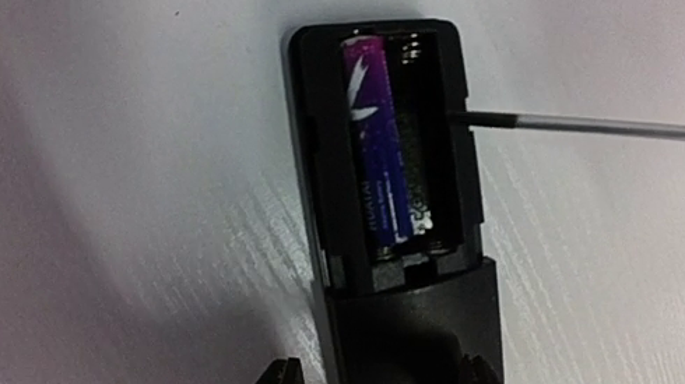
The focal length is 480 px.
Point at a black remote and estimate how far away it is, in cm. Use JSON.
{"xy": [413, 320], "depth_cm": 9.5}
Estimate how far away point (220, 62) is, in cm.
9.3
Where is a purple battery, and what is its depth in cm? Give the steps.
Position in the image: (375, 145)
Edge pixels: (361, 37), (392, 244)
Apparent size = sqrt((392 - 361)^2 + (244 - 37)^2) = 209 px
True size: about 4.2 cm
Depth = focal length * true size / apparent size = 480 * 4.2 / 209 = 9.6 cm
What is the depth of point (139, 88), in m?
0.087
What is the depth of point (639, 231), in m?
0.140
